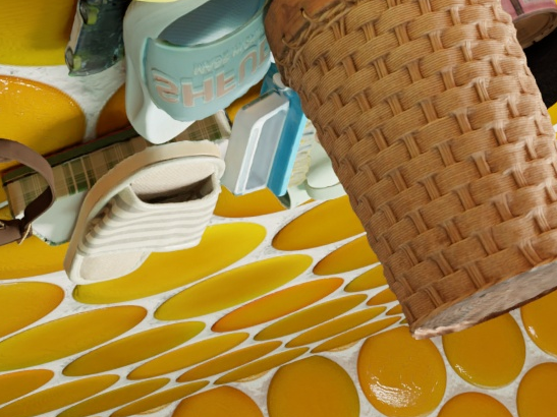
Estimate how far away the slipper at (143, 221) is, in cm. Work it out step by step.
Edge pixels: (70, 238), (222, 173)
Physical size across the view ≈ 14.9 cm
Size in pixels = sqrt((222 - 70)^2 + (238 - 173)^2) = 165 px
Focal length ≈ 930 px
Depth = focal length * physical size / size in pixels = 930 * 14.9 / 165 = 84.0 cm
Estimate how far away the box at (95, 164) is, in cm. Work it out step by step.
Edge pixels: (12, 213), (230, 135)
Physical size across the view ≈ 20.9 cm
Size in pixels = sqrt((230 - 12)^2 + (213 - 135)^2) = 232 px
Depth = focal length * physical size / size in pixels = 930 * 20.9 / 232 = 83.8 cm
